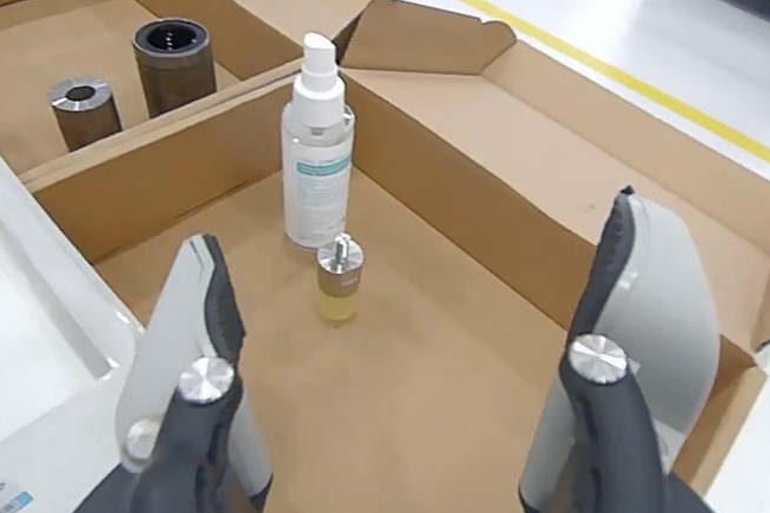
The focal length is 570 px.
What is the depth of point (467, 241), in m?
0.388
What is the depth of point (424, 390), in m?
0.319
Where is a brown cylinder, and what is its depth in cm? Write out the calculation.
Location: (173, 52)
Edge pixels: (138, 72), (212, 55)
Apparent span = sqrt((212 - 138)^2 + (72 - 55)^2) = 76 px
Physical span: about 5.0 cm
Depth = focal length * physical span / apparent span = 570 * 5.0 / 76 = 37.5 cm
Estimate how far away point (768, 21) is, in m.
2.555
